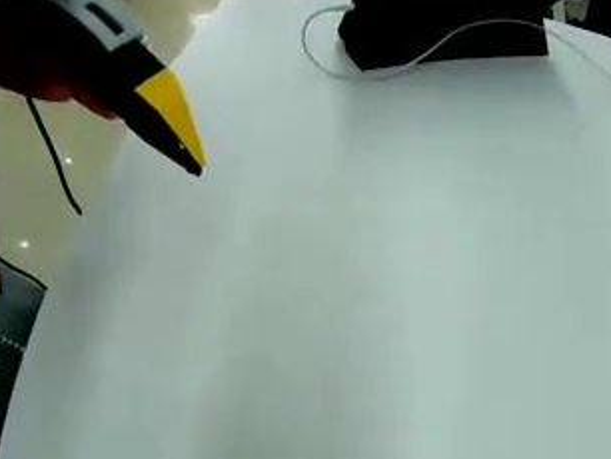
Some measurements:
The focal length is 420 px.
Pixel (132, 454) — depth?
Answer:
Around 7.1 inches.
I want to know how far pixel (144, 360) is from the camera.
Answer:
Around 8.4 inches.
Which is more close to camera, pixel (172, 264) or pixel (480, 446)?
Answer:
Pixel (480, 446).
How far is pixel (406, 440) from me, looking through this camera?
Answer:
Around 7.0 inches.
